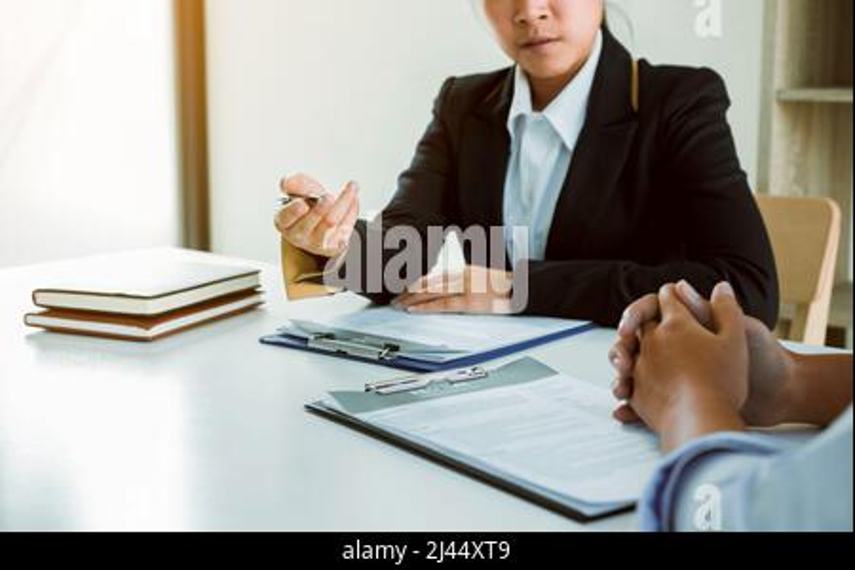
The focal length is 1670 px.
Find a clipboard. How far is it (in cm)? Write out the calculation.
Position in the image: (462, 460)
Opposite edges: (333, 392), (633, 506)
Size in pixels = sqrt((633 - 333)^2 + (506 - 392)^2) = 321 px
Real size ≈ 24.3 cm
Distance = focal length * real size / size in pixels = 1670 * 24.3 / 321 = 126.4 cm
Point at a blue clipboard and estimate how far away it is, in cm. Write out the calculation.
Position in the image: (413, 361)
Opposite edges: (265, 342), (595, 327)
Size in pixels = sqrt((595 - 265)^2 + (342 - 327)^2) = 330 px
Real size ≈ 31.3 cm
Distance = focal length * real size / size in pixels = 1670 * 31.3 / 330 = 158.4 cm
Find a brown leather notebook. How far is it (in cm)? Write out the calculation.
Position in the image: (145, 323)
Opposite edges: (29, 325), (263, 301)
Size in pixels = sqrt((263 - 29)^2 + (325 - 301)^2) = 235 px
Real size ≈ 24.3 cm
Distance = focal length * real size / size in pixels = 1670 * 24.3 / 235 = 172.7 cm
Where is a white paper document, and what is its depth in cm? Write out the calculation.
Position in the image: (536, 439)
Opposite edges: (358, 417), (654, 462)
Size in pixels = sqrt((654 - 358)^2 + (462 - 417)^2) = 299 px
Real size ≈ 23.3 cm
Distance = focal length * real size / size in pixels = 1670 * 23.3 / 299 = 130.1 cm
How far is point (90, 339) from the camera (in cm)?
172.1
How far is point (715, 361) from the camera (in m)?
1.258
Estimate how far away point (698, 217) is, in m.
1.904
